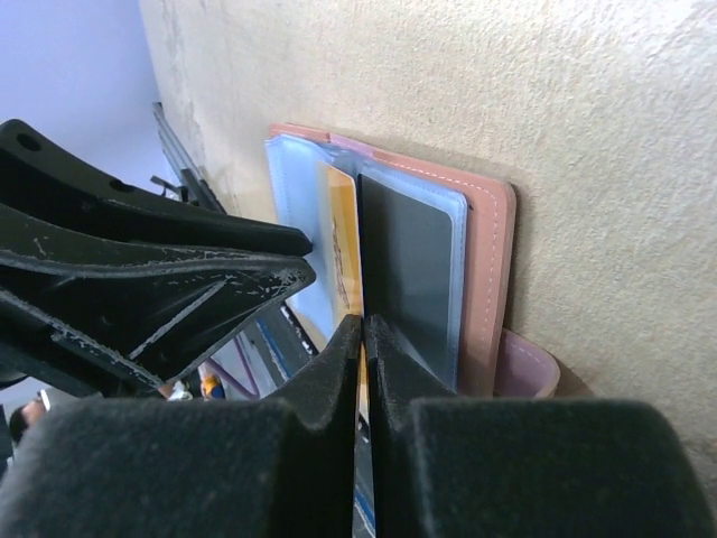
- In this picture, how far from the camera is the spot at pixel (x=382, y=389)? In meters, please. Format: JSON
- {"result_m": 0.084}
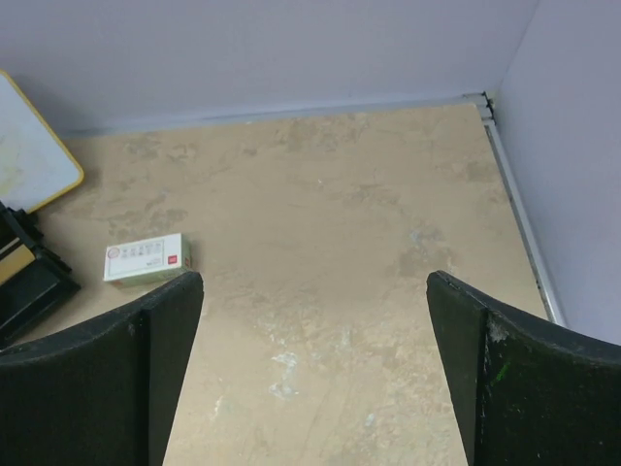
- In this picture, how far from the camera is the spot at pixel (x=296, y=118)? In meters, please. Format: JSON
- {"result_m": 0.681}
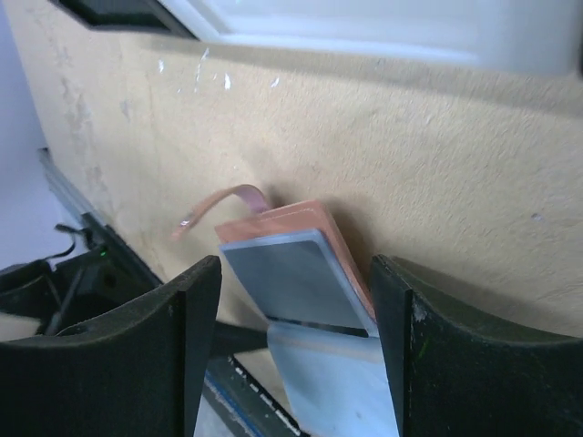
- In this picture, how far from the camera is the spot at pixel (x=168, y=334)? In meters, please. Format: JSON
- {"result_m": 0.089}
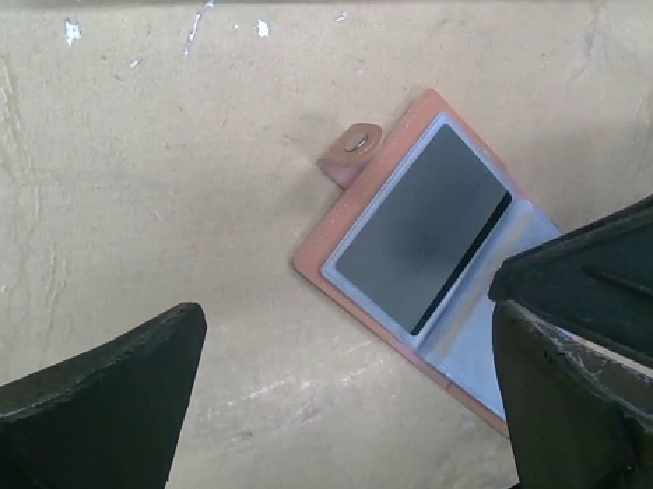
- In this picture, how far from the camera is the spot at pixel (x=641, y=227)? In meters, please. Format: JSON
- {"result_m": 0.178}
